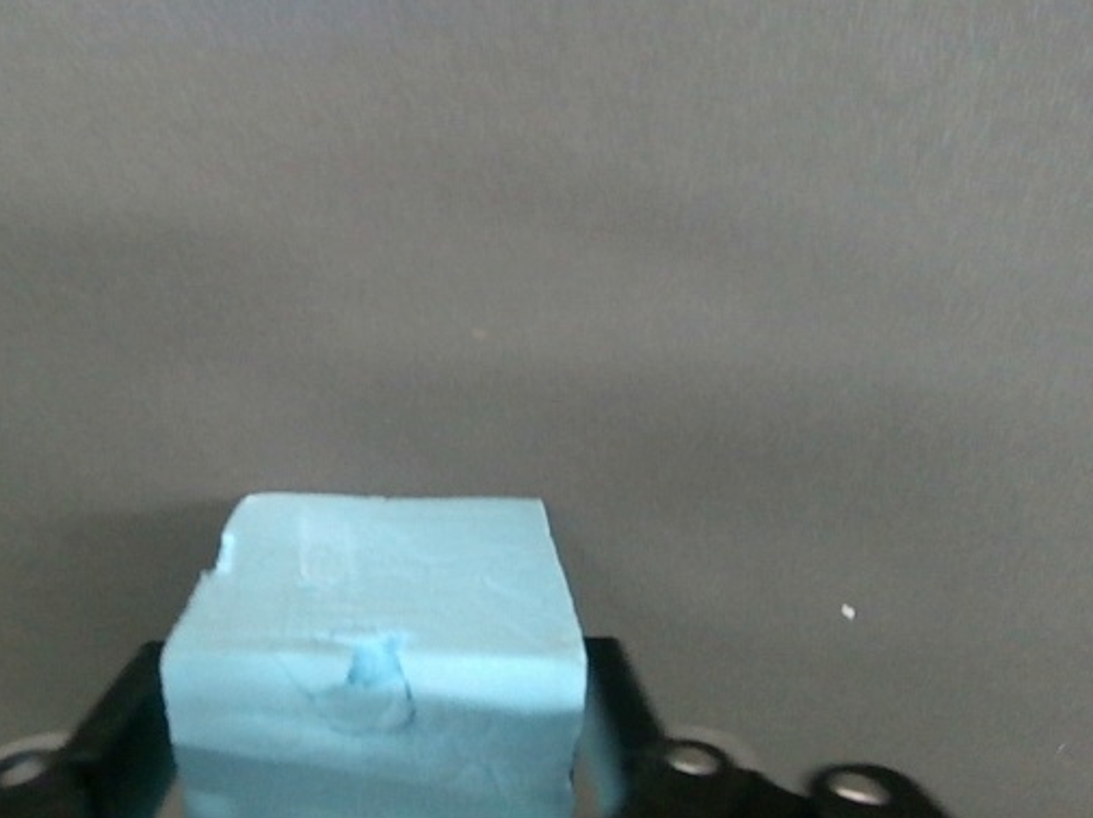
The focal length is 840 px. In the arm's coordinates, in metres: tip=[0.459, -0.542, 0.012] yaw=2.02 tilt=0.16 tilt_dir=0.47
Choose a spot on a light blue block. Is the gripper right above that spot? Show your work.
Light blue block: pixel (375, 695)
Spot straight below the gripper: (384, 707)
Offset right in the picture ≈ 0.002 m
Offset up in the picture ≈ 0.027 m
Picture right, in the arm's axes = (cos(yaw), sin(yaw)) = (cos(2.02), sin(2.02)) = (-0.434, 0.901)
Picture up, in the arm's axes = (-sin(yaw), cos(yaw)) = (-0.901, -0.434)
Move = offset right · picture right + offset up · picture up = 0.002 · (-0.434, 0.901) + 0.027 · (-0.901, -0.434) = (-0.025, -0.010) m
Goal = tip + move = (0.459, -0.542) + (-0.025, -0.010) = (0.434, -0.552) m
Distance to move = √((-0.025)² + (-0.010)²) = 0.027 m
Lined up (within 0.02 m)? 0.027 ≥ 0.02, so no
